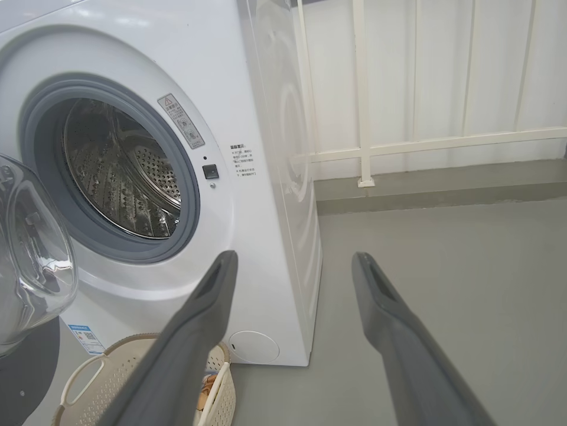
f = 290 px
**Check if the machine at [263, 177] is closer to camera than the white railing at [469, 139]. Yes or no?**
Yes

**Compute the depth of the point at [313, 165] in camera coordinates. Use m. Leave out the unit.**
1.368

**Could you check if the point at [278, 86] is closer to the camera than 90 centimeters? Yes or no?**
Yes

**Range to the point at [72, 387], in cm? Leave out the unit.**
51.2

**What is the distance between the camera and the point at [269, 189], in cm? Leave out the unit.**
43.3

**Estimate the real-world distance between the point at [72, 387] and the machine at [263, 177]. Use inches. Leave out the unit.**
20.8

